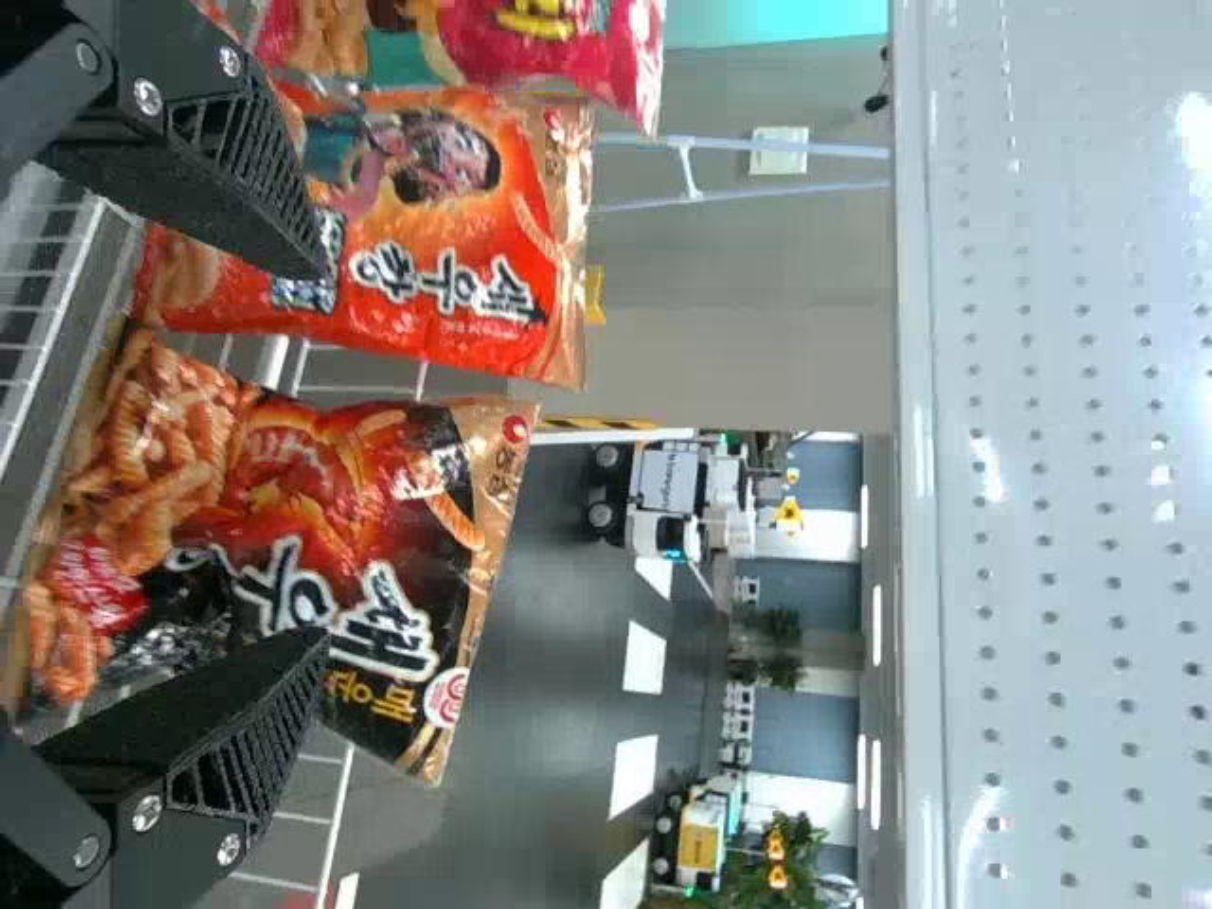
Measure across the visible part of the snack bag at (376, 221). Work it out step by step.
Real span: about 13.4 cm
Opposite edges: (358, 346), (396, 91)
Apparent span = sqrt((396 - 358)^2 + (346 - 91)^2) = 258 px
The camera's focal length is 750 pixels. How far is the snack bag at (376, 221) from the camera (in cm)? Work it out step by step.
Depth = focal length * real span / apparent span = 750 * 13.4 / 258 = 39.0 cm
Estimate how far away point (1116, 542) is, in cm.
31.1
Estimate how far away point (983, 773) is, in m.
0.291
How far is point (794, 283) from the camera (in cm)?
148.9
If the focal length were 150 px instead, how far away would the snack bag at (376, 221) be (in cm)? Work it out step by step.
Depth = focal length * real span / apparent span = 150 * 13.4 / 258 = 7.8 cm
